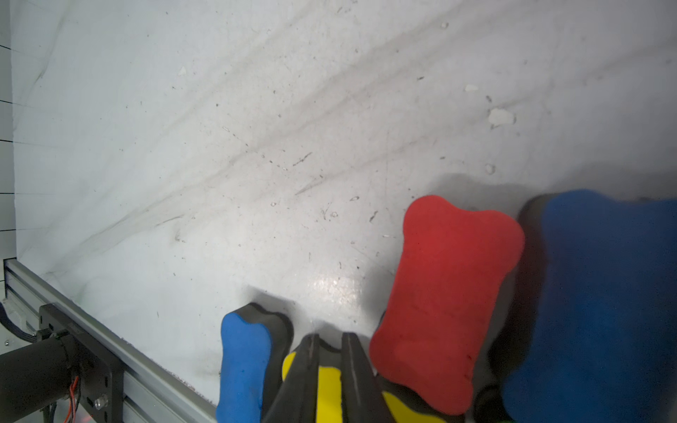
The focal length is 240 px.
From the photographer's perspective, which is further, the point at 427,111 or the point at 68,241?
the point at 68,241

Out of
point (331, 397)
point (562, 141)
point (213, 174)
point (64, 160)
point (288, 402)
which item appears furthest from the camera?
point (64, 160)

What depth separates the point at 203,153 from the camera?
16.8 cm

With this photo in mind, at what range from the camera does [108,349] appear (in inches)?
9.58

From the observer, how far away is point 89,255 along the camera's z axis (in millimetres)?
257

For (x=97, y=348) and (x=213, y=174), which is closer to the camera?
(x=213, y=174)

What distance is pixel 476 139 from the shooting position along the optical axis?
0.312 feet

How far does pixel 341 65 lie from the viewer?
0.12m

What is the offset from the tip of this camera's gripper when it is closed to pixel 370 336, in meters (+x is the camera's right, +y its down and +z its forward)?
(0.020, 0.007, 0.022)

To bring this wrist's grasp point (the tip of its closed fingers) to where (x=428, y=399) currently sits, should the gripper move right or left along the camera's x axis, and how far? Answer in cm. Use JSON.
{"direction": "right", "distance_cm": 3.6}

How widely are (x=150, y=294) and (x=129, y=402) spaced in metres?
0.12

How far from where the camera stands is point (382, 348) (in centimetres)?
9.6

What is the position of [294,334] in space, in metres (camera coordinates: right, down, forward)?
(-0.020, 0.067, 0.138)

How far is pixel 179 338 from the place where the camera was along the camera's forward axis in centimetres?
18.8

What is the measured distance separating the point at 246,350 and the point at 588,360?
137 mm

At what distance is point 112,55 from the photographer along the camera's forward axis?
0.22m

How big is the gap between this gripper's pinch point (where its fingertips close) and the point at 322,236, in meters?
0.05

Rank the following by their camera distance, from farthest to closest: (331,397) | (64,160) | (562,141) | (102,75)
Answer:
(64,160)
(102,75)
(331,397)
(562,141)

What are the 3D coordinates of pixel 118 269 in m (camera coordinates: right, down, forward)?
(-0.203, 0.052, 0.228)

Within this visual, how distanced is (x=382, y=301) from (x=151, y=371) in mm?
227

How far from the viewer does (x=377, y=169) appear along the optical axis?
0.11 m

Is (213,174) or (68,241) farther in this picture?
(68,241)

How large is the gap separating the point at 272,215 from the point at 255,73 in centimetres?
8.1

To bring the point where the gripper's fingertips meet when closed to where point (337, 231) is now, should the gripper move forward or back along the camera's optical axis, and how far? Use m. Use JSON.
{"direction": "forward", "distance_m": 0.028}

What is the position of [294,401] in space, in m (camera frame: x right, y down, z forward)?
(-0.009, 0.046, 0.062)

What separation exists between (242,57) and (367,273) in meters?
0.14

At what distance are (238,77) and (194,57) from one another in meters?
0.05
